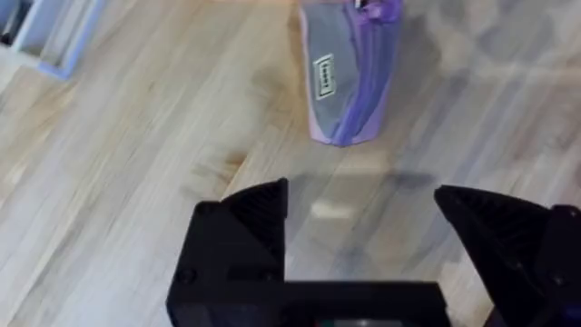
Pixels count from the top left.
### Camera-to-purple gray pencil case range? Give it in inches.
11.0

